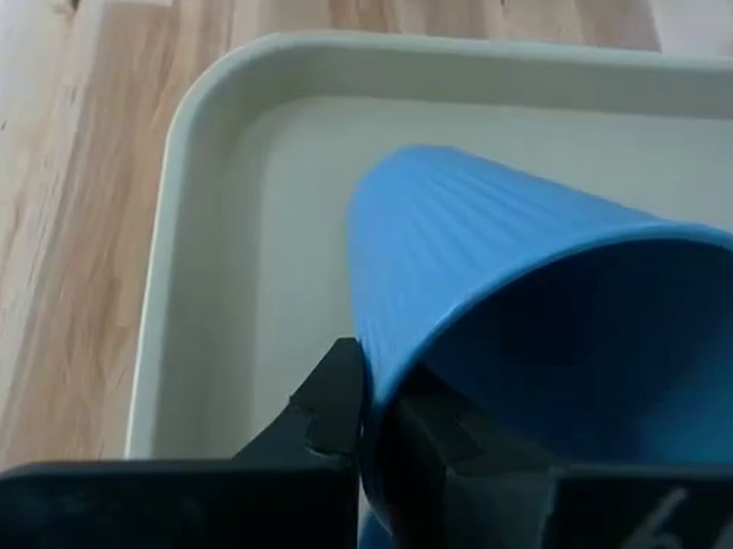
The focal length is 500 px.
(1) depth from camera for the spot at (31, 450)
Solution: 16.5 cm
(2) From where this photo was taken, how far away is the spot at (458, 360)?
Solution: 15.6 cm
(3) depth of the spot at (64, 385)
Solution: 17.4 cm
